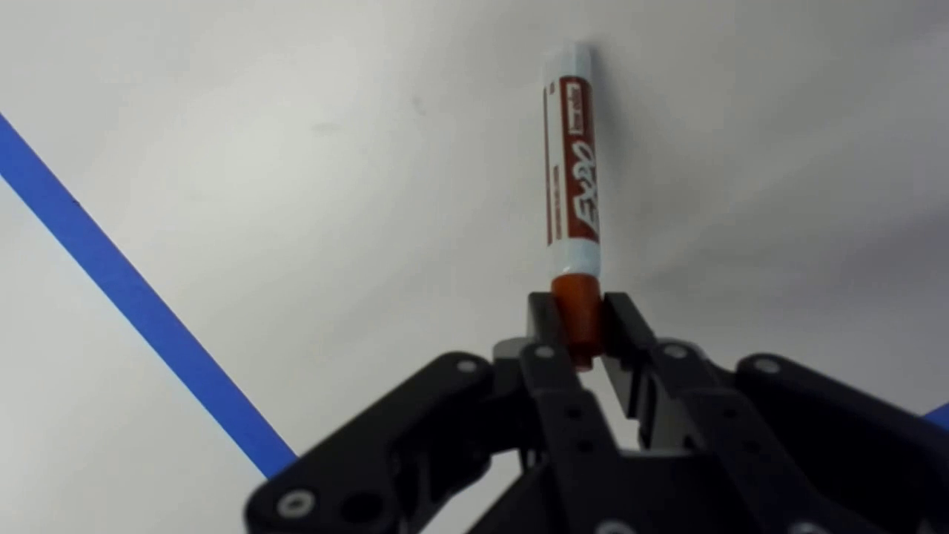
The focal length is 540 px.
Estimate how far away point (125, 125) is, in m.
0.25
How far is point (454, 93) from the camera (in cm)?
22.5
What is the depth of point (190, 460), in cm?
29.6
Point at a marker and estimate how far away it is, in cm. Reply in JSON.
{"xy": [571, 210], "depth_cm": 18.0}
